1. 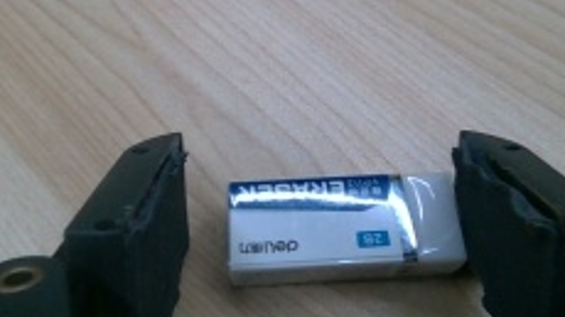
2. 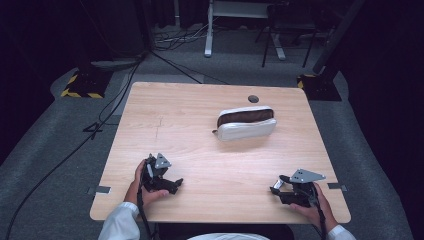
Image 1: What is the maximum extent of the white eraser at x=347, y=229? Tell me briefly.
Around 4.0 cm long.
